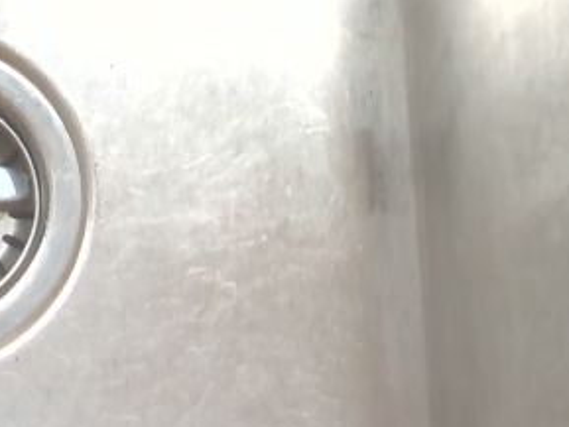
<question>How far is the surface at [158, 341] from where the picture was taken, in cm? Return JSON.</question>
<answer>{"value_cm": 40.2}</answer>
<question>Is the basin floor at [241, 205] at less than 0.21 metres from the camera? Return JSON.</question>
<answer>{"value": false}</answer>
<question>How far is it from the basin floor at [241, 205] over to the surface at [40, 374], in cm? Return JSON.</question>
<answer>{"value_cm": 8.8}</answer>
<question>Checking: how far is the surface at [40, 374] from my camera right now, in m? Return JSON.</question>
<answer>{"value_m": 0.399}</answer>
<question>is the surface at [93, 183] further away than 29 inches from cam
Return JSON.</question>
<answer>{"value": false}</answer>
